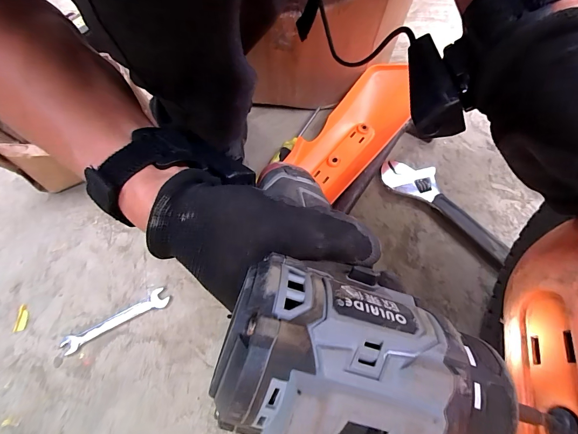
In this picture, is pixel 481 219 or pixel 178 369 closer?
pixel 178 369

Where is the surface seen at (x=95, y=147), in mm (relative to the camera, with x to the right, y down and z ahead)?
(-114, -41, 180)

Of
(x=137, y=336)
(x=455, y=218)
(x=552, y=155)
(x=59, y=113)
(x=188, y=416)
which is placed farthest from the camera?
(x=455, y=218)

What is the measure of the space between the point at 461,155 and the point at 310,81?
10.52 inches

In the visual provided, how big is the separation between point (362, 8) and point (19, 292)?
59.1cm

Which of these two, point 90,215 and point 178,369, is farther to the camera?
point 90,215

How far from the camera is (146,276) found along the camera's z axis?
1.345ft

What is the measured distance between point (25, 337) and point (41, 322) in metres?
0.02

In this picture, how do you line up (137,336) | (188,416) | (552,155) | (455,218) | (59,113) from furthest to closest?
(455,218) > (137,336) > (188,416) > (59,113) > (552,155)

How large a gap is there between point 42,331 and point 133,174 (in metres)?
0.35

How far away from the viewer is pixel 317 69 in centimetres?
45.7

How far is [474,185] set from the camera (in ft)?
1.51

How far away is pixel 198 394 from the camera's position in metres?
0.34

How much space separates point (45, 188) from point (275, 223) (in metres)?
0.48

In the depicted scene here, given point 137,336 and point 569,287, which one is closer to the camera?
point 569,287

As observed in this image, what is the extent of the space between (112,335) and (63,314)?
74 mm

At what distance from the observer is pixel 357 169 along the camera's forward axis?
1.549 ft

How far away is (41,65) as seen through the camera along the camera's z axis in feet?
0.62

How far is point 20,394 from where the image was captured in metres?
0.35

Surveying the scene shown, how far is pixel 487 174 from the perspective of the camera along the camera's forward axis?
0.47 m

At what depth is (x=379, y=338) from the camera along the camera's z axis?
3.94 inches

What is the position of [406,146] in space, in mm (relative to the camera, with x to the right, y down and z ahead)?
(191, -115, 496)

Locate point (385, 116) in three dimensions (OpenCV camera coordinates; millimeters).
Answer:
(156, -161, 493)
